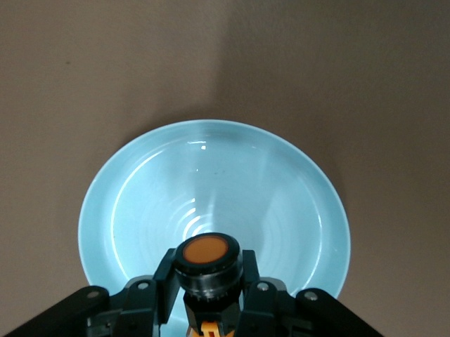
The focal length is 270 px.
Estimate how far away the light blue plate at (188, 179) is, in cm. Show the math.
Actual size: about 17.7 cm
Edges: (82, 206), (343, 209)
Apparent size = sqrt((343 - 82)^2 + (209 - 206)^2) = 261 px
Depth = focal length * actual size / apparent size = 270 * 17.7 / 261 = 18.3 cm
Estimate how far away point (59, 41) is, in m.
0.174
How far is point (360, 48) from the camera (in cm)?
16.7
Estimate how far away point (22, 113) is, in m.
0.187
